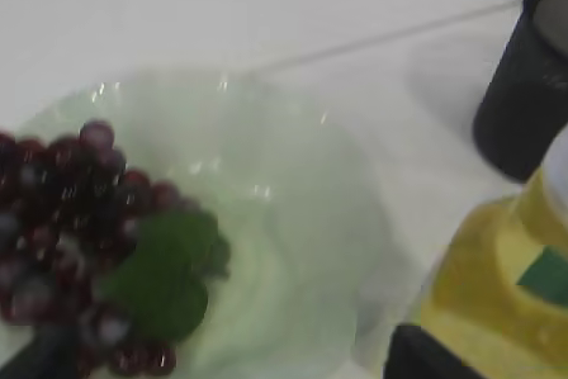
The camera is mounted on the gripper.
- Which direction on screen, down or up, brings the bottle @ (542, 301) to the grapes @ (34, 236)?
- Up
- The bottle @ (542, 301) is where the grapes @ (34, 236) has to end up. Which way does it move, left or right?
- Right
- Is the plate @ (280, 212) at a larger or smaller distance from the camera than the bottle @ (542, 301)? Say farther or closer.
- Farther
- From the camera's point of view, does the bottle @ (542, 301) need to move closer or farther to get to the grapes @ (34, 236)?
- Farther
- Going by the image alone, is the grapes @ (34, 236) on the right or the left of the plate @ (280, 212)?
- Left
- Which vertical direction in the image is the plate @ (280, 212) from the bottle @ (542, 301)? Answer up or down.
- Up
